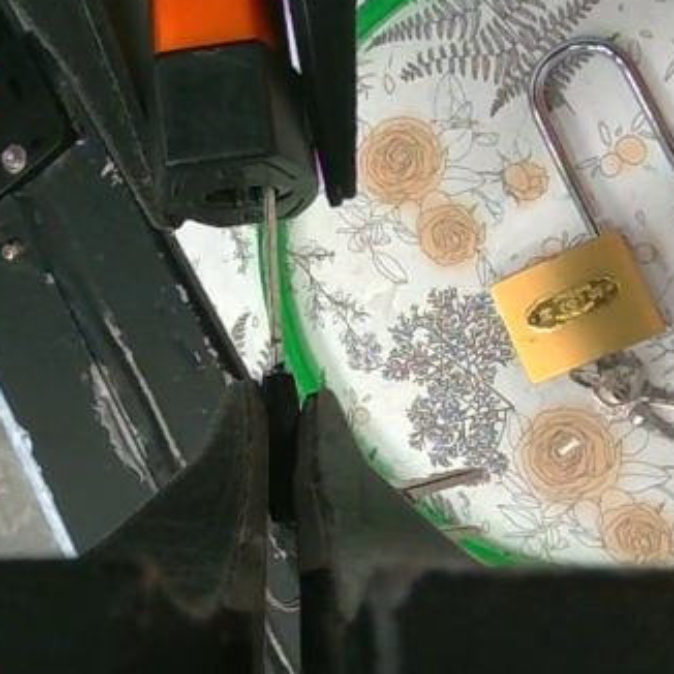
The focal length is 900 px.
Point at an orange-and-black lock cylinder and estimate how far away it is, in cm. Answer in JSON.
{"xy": [228, 102], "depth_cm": 11.8}
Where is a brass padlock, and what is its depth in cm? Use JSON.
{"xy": [579, 313], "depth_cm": 35.5}
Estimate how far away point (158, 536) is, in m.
0.084
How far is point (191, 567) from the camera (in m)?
0.076
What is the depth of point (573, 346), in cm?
35.6
